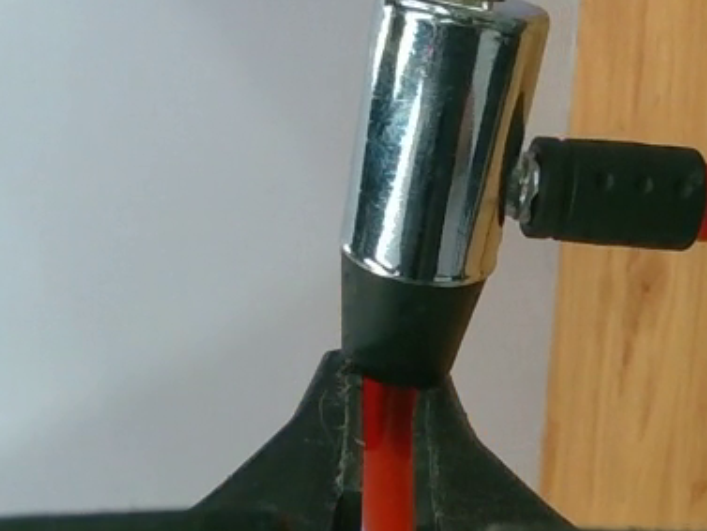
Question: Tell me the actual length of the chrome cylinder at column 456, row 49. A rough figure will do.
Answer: Roughly 4 cm

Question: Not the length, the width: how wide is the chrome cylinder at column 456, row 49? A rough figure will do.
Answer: Roughly 2 cm

